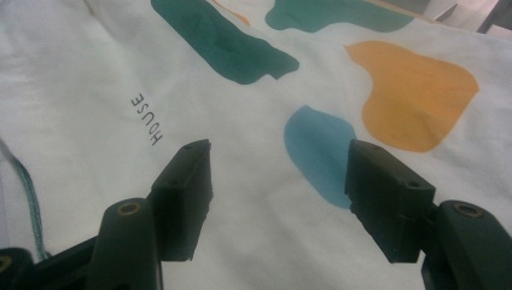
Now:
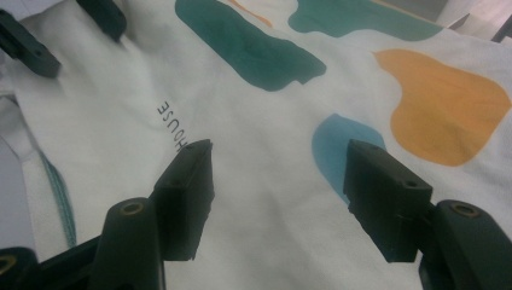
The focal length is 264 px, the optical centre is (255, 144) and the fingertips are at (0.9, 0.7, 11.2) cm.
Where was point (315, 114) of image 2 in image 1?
[287, 106]
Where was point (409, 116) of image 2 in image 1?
[380, 106]
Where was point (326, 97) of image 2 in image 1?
[298, 90]
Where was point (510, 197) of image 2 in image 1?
[475, 178]
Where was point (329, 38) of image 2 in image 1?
[303, 33]
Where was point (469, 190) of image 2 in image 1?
[436, 174]
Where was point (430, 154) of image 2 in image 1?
[400, 142]
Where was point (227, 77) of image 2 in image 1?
[201, 71]
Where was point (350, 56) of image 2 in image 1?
[323, 51]
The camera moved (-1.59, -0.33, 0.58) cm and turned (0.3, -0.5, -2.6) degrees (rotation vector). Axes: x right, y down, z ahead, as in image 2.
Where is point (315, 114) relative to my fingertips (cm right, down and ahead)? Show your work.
In image 1: (287, 106)
Lens distortion: small
Corrected for the turn = (287, 106) rotated by (-0.3, 0.5, 2.6) degrees = (291, 109)
Disparity in x = 291 - 315 = -24 px
Pixels from centre = 291 - 255 = 36 px
Depth = (focal length * move right - pixels from centre * move ahead) / disparity = (264 * (-1.59) - 36 * 0.58) / (-24) = (-419.76 - 20.88) / (-24) = -440.64 / (-24) = 18.4 cm
Right of the camera = (x - centre x) * depth / focal length = (315 - 255) * 18.4 / 264 = 4.2 cm
Down from the camera = (y - centre y) * depth / focal length = (114 - 144) * 18.4 / 264 = -2.1 cm
From the fingertips = (right, down, depth) - fingertips = (4.2, -2.1, 18.4) - (0.9, 0.7, 11.2) = (3.3, -2.8, 7.2) cm
Would closing now pinch that exact spot? no
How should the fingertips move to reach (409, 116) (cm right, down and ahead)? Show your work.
In image 1: (380, 106)
Lens distortion: small
Corrected for the turn = (380, 106) rotated by (-0.3, 0.5, 2.6) degrees = (384, 113)
Disparity in x = 384 - 409 = -25 px
Pixels from centre = 384 - 255 = 129 px
Depth = (focal length * move right - pixels from centre * move ahead) / disparity = (264 * (-1.59) - 129 * 0.58) / (-25) = (-419.76 - 74.82) / (-25) = -494.58 / (-25) = 19.8 cm
Right of the camera = (x - centre x) * depth / focal length = (409 - 255) * 19.8 / 264 = 11.6 cm
Down from the camera = (y - centre y) * depth / focal length = (116 - 144) * 19.8 / 264 = -2.1 cm
From the fingertips = (right, down, depth) - fingertips = (11.6, -2.1, 19.8) - (0.9, 0.7, 11.2) = (10.7, -2.8, 8.6) cm
Would closing now pinch that exact spot? no
